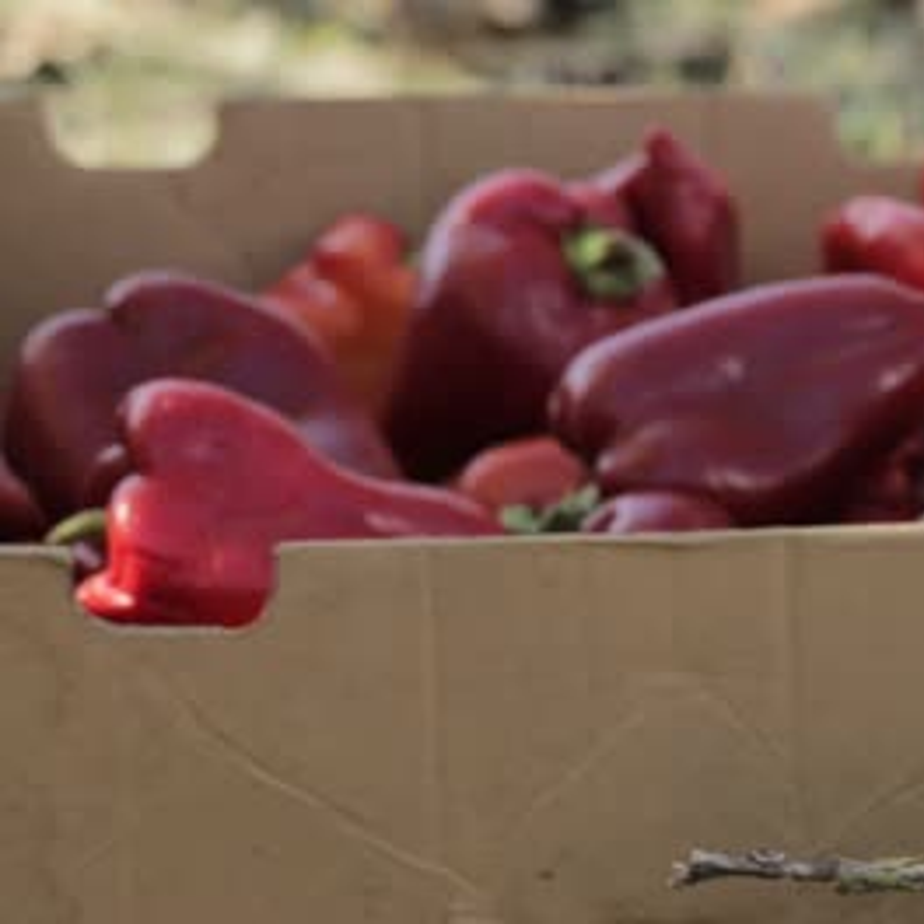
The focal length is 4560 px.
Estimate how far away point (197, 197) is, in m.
1.71
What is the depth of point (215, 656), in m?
1.17
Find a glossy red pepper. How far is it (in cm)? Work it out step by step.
Location: (236, 509)
Endpoints: (106, 519), (488, 512)
Size in the image = sqrt((488 - 106)^2 + (519 - 512)^2) = 382 px
Physical size: about 11.1 cm
Distance = focal length * physical size / size in the image = 4560 * 11.1 / 382 = 132.5 cm
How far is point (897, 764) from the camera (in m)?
1.19
